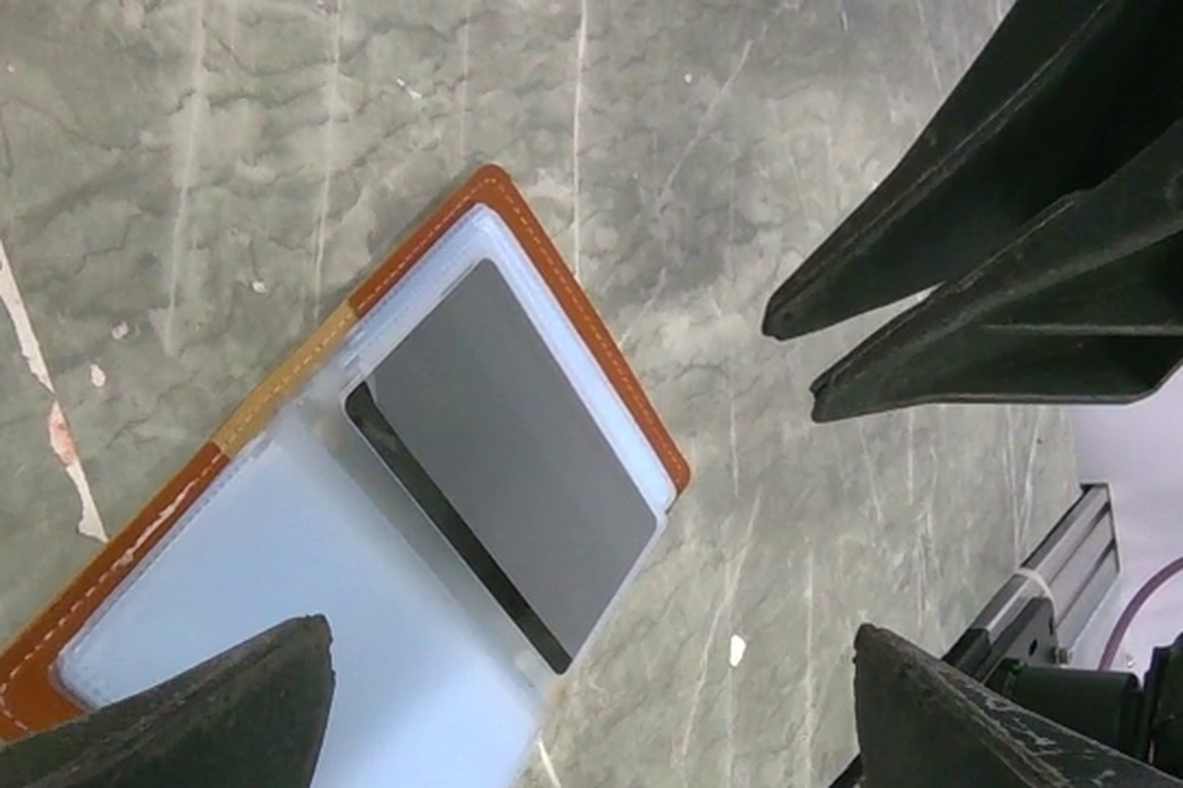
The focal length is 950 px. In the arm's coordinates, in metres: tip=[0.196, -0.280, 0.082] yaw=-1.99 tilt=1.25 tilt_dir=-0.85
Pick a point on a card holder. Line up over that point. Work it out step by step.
Card holder: at (287, 529)
Where the gripper would land: (362, 643)
Offset right in the picture ≈ -0.018 m
Offset up in the picture ≈ 0.020 m
Picture right, in the arm's axes = (cos(yaw), sin(yaw)) = (cos(-1.99), sin(-1.99)) = (-0.407, -0.913)
Picture up, in the arm's axes = (-sin(yaw), cos(yaw)) = (0.913, -0.407)
Move = offset right × picture right + offset up × picture up = -0.018 × (-0.407, -0.913) + 0.020 × (0.913, -0.407) = (0.026, 0.008) m
Goal = tip + move = (0.196, -0.280) + (0.026, 0.008) = (0.222, -0.272) m
Distance to move = √(0.026² + 0.008²) = 0.027 m
Lined up to begin with (within 0.02 m)? 0.027 ≥ 0.02, so no
